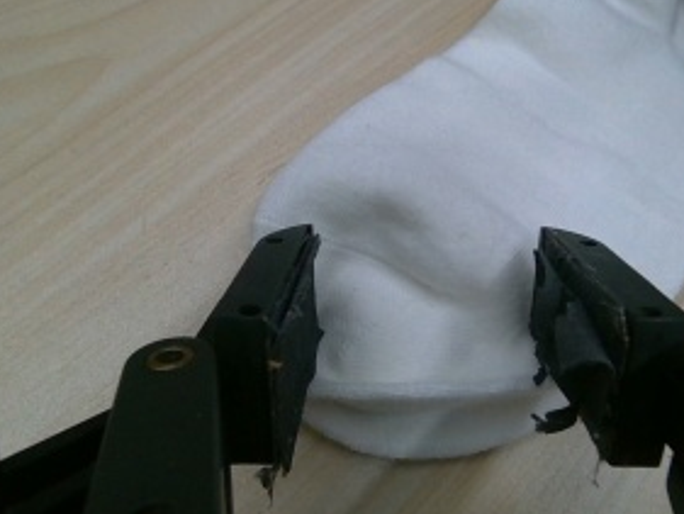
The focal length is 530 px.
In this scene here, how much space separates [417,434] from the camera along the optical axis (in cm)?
10.1

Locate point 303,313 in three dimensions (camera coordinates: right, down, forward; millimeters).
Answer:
(-6, 9, 85)

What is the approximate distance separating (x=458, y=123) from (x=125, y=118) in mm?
85

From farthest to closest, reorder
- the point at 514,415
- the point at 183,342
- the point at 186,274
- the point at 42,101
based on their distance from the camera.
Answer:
the point at 42,101
the point at 186,274
the point at 514,415
the point at 183,342

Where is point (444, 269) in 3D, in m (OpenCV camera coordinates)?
(0.020, 0.002, 0.100)

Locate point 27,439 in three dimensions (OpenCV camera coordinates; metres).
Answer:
(-0.059, 0.034, 0.104)

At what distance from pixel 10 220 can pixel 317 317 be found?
7.8 cm

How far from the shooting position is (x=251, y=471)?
0.337ft

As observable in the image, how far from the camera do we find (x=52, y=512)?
0.06 meters

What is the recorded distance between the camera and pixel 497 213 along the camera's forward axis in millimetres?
109

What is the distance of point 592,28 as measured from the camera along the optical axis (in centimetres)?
14.7

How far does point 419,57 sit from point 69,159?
0.10 metres

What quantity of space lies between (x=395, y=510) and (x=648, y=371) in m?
0.06

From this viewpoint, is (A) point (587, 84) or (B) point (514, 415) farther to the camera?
(A) point (587, 84)

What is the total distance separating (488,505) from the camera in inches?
3.92

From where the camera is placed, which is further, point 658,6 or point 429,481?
point 658,6

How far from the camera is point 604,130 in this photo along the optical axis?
13.0cm

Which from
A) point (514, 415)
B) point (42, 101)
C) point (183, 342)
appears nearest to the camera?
point (183, 342)

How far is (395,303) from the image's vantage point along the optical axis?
0.10 m

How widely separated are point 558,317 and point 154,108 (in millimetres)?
113

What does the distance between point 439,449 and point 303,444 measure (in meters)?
0.03

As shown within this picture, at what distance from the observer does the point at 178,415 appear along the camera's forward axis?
2.32 inches
